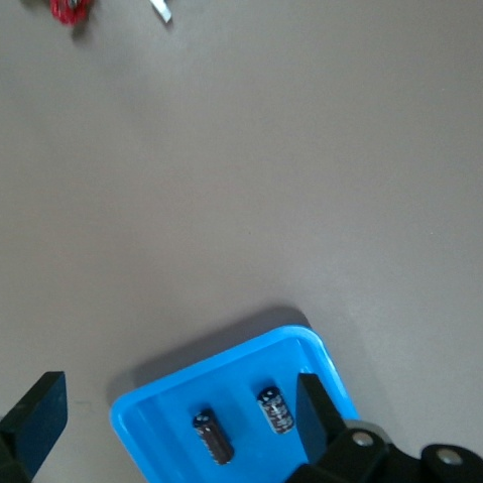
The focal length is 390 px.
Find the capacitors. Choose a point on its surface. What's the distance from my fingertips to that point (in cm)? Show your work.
Where the fingertips would meet: at (181, 394), depth ~ 16.4 cm
Capacitors: at (214, 435), depth ~ 45.8 cm
Ahead = object depth - fingertip depth = 45.8 - 16.4 = 29.4 cm
Right of the fingertips ~ 2.0 cm
Down from the fingertips ~ 16.0 cm
Distance = sqrt(ahead**2 + right**2 + down**2) = sqrt(29.4**2 + 2.0**2 + 16.0**2) = 33.5 cm
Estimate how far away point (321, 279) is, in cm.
43.7
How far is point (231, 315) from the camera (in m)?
0.45
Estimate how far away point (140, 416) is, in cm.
48.1
